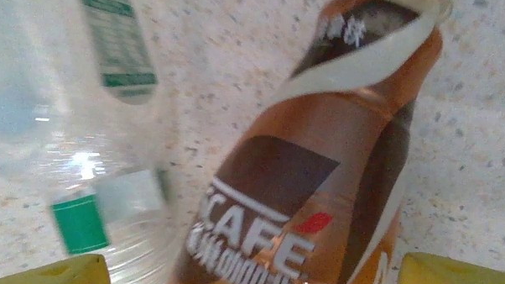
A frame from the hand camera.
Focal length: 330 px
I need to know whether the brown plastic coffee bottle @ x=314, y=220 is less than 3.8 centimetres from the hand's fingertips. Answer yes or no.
yes
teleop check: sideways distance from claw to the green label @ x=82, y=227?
left: 5.8 centimetres
